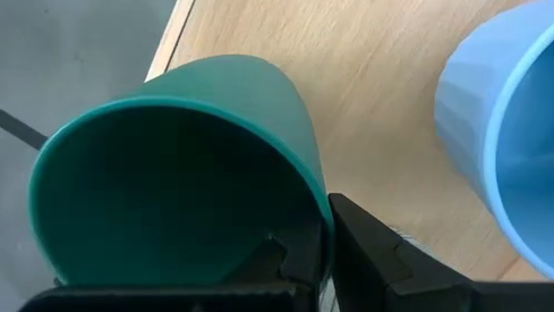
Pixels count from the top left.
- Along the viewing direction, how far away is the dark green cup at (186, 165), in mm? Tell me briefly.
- 157 mm.
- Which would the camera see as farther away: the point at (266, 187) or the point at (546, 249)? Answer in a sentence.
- The more distant is the point at (266, 187).
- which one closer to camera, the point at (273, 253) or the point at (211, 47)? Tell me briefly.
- Closer: the point at (273, 253)
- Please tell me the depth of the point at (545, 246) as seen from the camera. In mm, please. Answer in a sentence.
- The camera is 105 mm from the point at (545, 246).
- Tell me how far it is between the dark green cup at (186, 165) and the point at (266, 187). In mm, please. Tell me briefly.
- About 35 mm apart.
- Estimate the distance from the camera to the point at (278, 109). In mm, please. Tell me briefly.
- Approximately 105 mm.
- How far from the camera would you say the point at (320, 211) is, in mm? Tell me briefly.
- Roughly 88 mm from the viewpoint.
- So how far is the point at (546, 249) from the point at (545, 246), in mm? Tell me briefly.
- About 2 mm apart.
